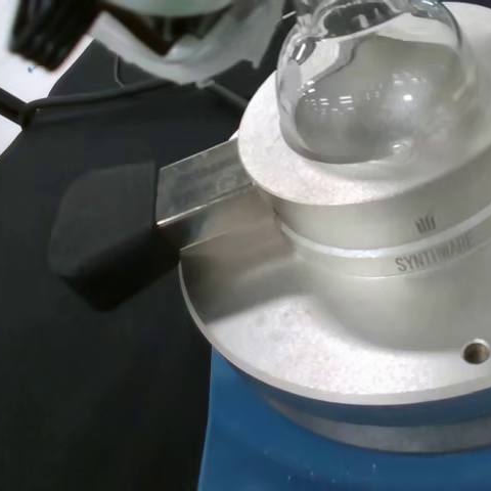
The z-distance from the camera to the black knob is 16.8 cm.
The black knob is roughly 3.0 cm across.
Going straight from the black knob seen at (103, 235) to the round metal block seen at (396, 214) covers 8.0 cm.
